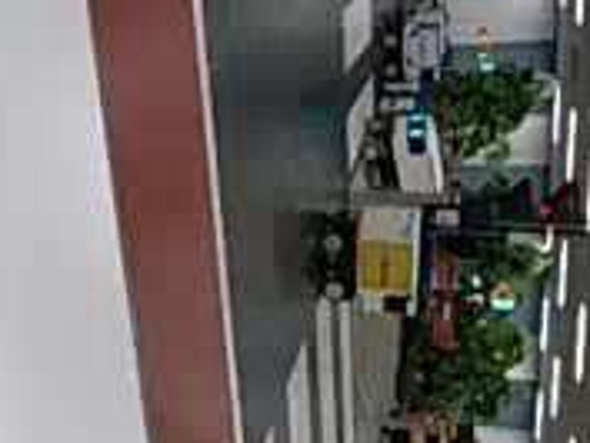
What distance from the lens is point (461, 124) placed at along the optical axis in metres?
8.939

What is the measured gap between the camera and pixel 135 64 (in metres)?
2.278

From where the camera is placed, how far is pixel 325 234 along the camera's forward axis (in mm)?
5778

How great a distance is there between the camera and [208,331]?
10.154ft

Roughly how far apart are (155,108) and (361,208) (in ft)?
15.085

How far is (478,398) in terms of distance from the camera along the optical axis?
35.459 ft

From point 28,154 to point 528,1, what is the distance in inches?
620.33

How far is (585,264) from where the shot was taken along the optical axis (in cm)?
1083.7

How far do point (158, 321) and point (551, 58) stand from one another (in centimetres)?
1399.7

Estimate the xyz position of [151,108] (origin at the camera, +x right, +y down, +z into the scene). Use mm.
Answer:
(-496, -391, 2436)

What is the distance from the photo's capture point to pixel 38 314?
0.320 m

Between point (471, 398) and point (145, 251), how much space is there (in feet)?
30.057

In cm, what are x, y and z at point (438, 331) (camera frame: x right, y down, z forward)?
(209.0, 165.4, 1169.4)

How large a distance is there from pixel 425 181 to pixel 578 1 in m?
6.729

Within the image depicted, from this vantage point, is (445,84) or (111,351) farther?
(445,84)

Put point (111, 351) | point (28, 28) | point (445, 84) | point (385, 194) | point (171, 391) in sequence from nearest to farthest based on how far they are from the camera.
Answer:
point (28, 28) → point (111, 351) → point (171, 391) → point (385, 194) → point (445, 84)

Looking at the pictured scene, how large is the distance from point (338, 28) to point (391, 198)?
5.321ft

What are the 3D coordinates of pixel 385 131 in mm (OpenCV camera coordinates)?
(889, -944, 7772)

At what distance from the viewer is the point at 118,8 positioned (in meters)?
2.152

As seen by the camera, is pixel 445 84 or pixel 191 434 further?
pixel 445 84

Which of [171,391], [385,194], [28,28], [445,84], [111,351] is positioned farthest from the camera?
[445,84]

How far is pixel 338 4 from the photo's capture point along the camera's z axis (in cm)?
608.3
